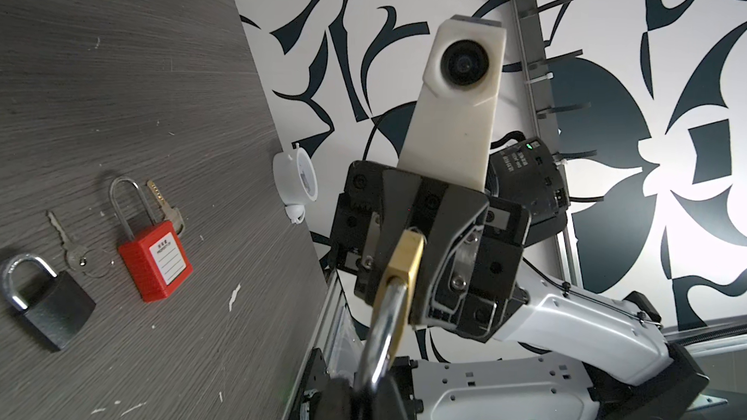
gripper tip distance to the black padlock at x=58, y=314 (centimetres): 19.7
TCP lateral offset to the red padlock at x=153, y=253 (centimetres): left 14.6
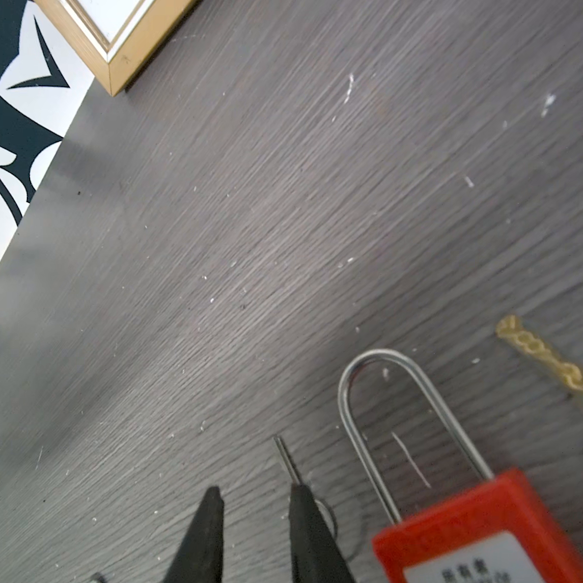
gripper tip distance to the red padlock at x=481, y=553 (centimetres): 5.4
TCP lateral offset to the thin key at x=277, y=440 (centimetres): right 0.9
